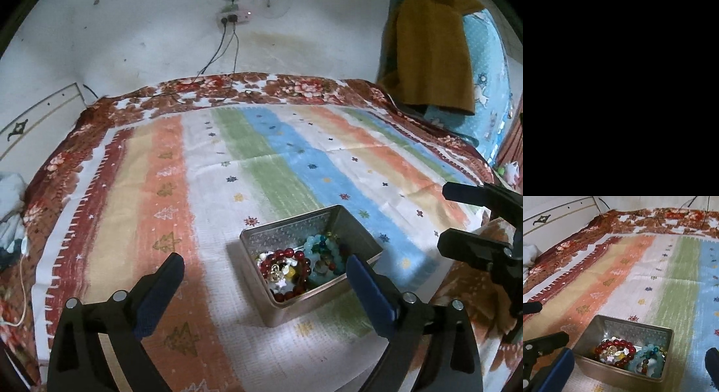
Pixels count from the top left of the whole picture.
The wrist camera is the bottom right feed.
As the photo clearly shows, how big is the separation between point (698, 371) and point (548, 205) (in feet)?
3.99

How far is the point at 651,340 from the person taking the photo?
272 mm

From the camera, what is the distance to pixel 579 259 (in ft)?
2.34

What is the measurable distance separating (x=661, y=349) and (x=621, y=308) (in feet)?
0.54

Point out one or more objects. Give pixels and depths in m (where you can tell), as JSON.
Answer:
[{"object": "silver metal tin", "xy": [614, 376], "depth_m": 0.212}, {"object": "red bead bracelet", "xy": [614, 347]}, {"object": "blue-green bead bracelet", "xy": [651, 358]}]

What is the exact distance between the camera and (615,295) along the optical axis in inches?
17.64

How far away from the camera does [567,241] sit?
92.5 cm

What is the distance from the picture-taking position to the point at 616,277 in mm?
525

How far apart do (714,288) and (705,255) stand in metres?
0.23

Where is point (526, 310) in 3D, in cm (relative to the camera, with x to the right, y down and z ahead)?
(-14.4, 2.2, 21.5)

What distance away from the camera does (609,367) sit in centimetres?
20.4

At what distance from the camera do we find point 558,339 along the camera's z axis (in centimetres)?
15.7

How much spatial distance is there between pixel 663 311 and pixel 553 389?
0.33 meters

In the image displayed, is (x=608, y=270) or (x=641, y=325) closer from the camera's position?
(x=641, y=325)

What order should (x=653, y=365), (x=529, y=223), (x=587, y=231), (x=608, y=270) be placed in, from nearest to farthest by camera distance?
(x=653, y=365), (x=608, y=270), (x=529, y=223), (x=587, y=231)

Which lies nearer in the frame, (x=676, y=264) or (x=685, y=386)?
(x=685, y=386)

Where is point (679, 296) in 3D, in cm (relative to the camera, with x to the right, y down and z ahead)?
(15.2, 0.5, 40.3)

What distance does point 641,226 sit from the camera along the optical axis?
37.65 inches
